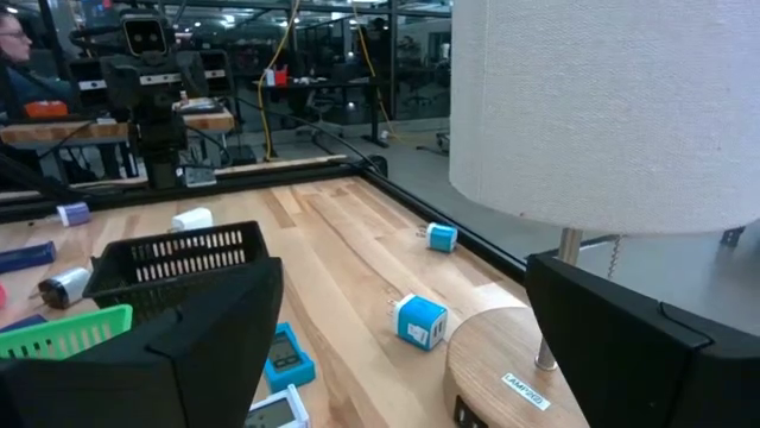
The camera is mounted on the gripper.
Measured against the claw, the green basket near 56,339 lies left.
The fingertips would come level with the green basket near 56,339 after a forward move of 13.8 cm.
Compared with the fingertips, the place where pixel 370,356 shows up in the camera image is lower.
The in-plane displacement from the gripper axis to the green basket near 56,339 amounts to 25.2 cm left and 13.4 cm down.
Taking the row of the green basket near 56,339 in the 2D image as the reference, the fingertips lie above it.
